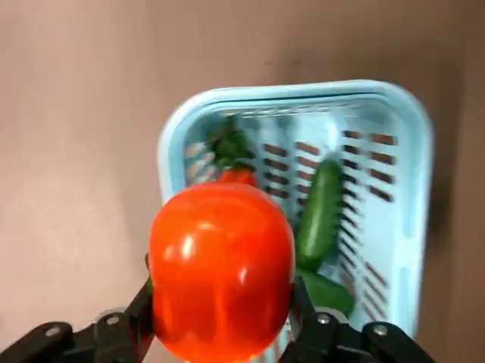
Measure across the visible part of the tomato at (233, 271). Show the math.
True span ≈ 6.1 cm
Edges: (149, 271), (293, 271)
Span in the image = 293 - 149 = 144 px
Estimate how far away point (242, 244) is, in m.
0.11
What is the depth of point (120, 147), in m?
0.36
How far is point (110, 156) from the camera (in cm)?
36.7
